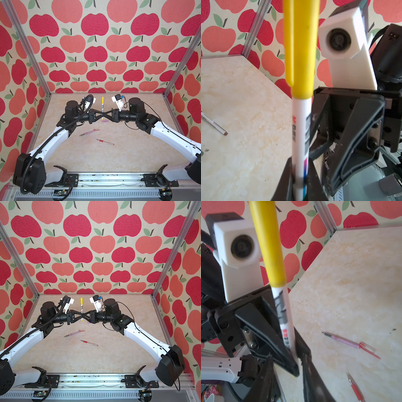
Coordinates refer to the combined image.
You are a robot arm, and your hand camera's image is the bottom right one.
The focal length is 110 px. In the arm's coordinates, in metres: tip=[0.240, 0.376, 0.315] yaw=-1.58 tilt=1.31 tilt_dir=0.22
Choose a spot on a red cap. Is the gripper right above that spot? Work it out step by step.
Red cap: at (368, 349)
Where the gripper would land: (286, 360)
Error right in the image ≈ 0.032 m
Error up in the image ≈ 0.081 m
Image right, in the arm's axes = (cos(yaw), sin(yaw)) = (cos(-1.58), sin(-1.58)) = (-0.009, -1.000)
Image up, in the arm's axes = (-sin(yaw), cos(yaw)) = (1.000, -0.009)
Move = error right × image right + error up × image up = 0.032 × (-0.009, -1.000) + 0.081 × (1.000, -0.009) = (0.081, -0.033) m
Target = tip + move = (0.240, 0.376) + (0.081, -0.033) = (0.321, 0.343) m
Length of the move = √(0.081² + (-0.033)²) = 0.087 m
Lined up (within 0.02 m)? 0.087 ≥ 0.02, so no
